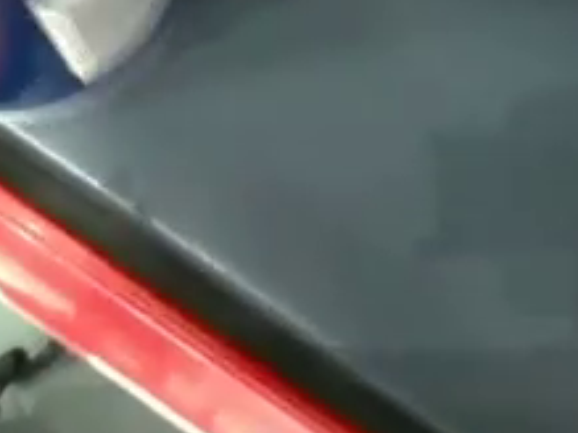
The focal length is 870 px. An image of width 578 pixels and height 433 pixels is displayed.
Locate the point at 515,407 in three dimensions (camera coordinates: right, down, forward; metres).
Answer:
(0.043, 0.036, 0.166)

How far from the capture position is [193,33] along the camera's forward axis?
177 millimetres

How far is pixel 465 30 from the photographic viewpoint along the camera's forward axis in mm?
180

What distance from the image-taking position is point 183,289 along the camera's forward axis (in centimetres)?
17.0

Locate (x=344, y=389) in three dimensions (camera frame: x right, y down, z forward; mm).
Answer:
(11, 33, 167)

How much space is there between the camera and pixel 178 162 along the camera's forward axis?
0.172 metres

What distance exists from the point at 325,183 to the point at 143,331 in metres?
0.046

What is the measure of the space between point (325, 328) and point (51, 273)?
0.056m

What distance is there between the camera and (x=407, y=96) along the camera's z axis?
177 millimetres

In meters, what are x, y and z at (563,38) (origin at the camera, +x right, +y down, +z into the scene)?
(0.056, -0.036, 0.181)

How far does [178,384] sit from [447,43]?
0.088 metres

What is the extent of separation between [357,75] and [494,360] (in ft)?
0.204

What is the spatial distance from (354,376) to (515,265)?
38mm

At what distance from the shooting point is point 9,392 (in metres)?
1.022

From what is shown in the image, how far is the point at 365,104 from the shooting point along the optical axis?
6.94 inches

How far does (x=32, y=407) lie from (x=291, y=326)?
3.076 ft

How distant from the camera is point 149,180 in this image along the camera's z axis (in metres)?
0.171

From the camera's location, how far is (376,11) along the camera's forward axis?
7.09 inches
